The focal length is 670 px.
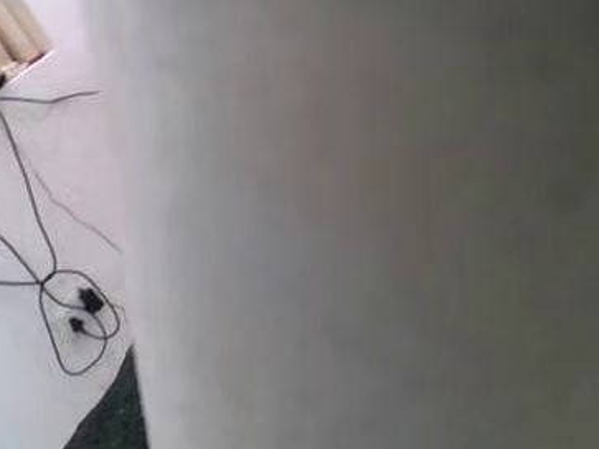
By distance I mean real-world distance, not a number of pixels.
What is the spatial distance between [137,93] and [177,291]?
17 millimetres

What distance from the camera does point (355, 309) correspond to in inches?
2.03

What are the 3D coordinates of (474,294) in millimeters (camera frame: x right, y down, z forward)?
(13, 5, 50)

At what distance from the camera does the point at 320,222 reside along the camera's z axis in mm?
50

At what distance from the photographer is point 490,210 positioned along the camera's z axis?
0.049 metres

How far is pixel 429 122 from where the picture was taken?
0.048 metres

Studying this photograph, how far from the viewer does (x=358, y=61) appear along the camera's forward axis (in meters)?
0.047

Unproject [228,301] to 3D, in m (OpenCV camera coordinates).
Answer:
(-0.006, 0.006, 0.054)

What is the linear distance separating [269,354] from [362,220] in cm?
1.4

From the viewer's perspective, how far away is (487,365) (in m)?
0.052

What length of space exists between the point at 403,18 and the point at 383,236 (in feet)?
0.051

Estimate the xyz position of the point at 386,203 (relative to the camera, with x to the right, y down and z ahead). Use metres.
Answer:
(0.006, -0.002, 0.049)

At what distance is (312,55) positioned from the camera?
0.047m

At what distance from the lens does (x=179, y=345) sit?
58 mm

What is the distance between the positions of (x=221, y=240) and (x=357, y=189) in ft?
0.038

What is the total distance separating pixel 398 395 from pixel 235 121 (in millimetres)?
25

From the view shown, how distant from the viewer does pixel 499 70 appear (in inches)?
1.84
